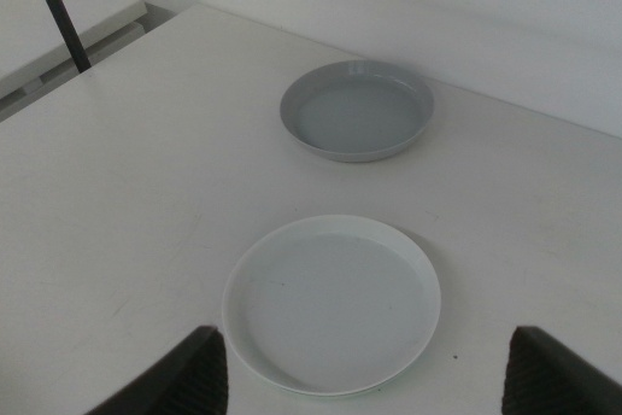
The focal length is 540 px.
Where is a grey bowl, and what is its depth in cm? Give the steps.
Position in the image: (356, 106)
Edge pixels: (280, 110), (432, 110)
Size in pixels = 432 - 280 = 152 px
True size ≈ 17.9 cm
Depth = focal length · true size / size in pixels = 540 · 17.9 / 152 = 63.6 cm
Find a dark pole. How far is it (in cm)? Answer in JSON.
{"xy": [71, 40], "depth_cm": 75.2}
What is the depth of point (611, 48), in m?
0.556
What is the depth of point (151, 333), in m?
0.474
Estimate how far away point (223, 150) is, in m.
0.631
